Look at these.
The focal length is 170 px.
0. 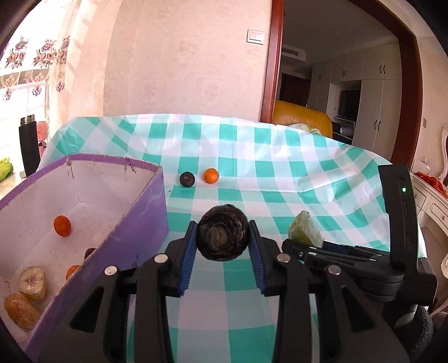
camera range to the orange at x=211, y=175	457 millimetres
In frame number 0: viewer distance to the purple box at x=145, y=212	185 millimetres
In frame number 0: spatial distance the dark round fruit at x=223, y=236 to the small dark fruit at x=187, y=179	341 millimetres
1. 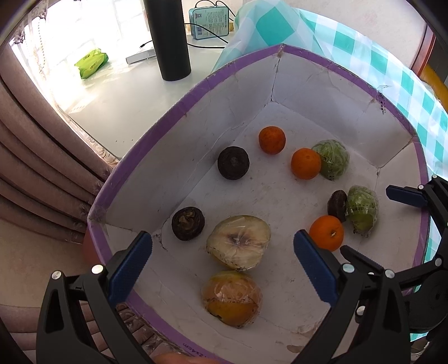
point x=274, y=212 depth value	206 millimetres
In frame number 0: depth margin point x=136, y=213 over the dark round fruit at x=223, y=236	50 millimetres
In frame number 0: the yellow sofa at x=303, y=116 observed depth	1377 millimetres
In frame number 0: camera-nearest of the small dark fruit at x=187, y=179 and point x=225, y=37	The small dark fruit at x=187, y=179
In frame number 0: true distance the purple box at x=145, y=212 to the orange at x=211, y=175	283 millimetres
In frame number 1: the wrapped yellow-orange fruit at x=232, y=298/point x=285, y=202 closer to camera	The wrapped yellow-orange fruit at x=232, y=298
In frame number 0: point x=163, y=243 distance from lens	261 millimetres
